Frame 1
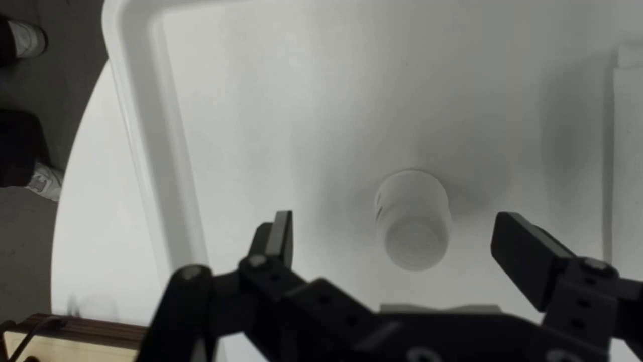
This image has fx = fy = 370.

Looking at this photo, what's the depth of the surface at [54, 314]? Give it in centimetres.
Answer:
Approximately 32 centimeters.
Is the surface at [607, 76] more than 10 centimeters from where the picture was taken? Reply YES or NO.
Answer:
YES.
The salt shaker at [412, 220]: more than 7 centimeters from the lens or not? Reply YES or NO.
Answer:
YES.
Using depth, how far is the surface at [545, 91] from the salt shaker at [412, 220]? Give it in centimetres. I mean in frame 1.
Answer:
Straight line: 12 centimeters.
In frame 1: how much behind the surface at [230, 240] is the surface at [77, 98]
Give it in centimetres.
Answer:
Around 86 centimeters, I think.
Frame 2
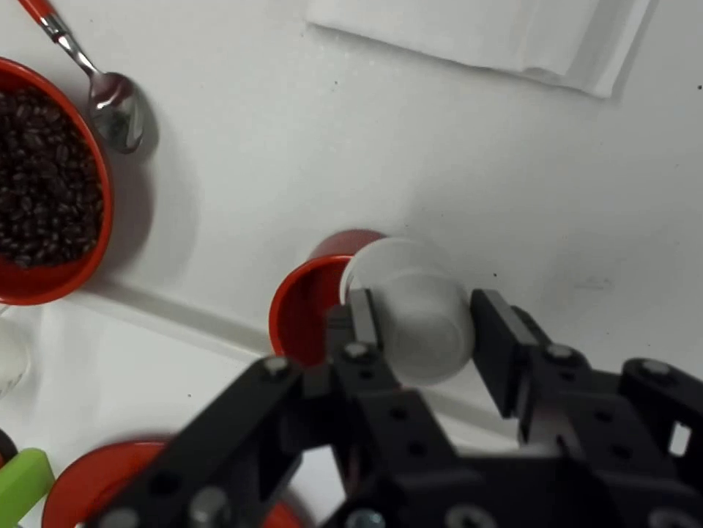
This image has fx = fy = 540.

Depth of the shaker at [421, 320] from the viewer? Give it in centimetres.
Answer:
16 centimeters, roughly.
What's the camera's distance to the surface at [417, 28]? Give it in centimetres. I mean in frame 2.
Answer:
It's 31 centimeters away.
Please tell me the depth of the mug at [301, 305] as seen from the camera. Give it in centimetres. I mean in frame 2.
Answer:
35 centimeters, roughly.
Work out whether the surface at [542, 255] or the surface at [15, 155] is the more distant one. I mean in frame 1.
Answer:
The surface at [15, 155] lies farther out.
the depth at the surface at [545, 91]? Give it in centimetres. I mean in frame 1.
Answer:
Approximately 21 centimeters.
